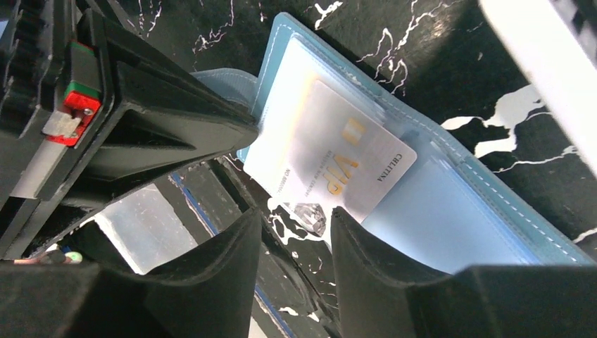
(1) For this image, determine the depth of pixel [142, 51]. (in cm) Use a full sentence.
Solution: The distance between the lens and pixel [142, 51] is 12.5cm.
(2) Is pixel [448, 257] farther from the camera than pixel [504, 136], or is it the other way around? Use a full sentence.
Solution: Depth comparison of pixel [448, 257] and pixel [504, 136]: the farther is pixel [448, 257].
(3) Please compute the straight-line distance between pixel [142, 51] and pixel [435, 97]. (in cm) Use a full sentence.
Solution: distance from pixel [142, 51] to pixel [435, 97] is roughly 11.9cm
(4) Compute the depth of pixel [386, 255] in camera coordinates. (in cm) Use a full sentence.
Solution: Pixel [386, 255] has a depth from the camera of 8.6cm.
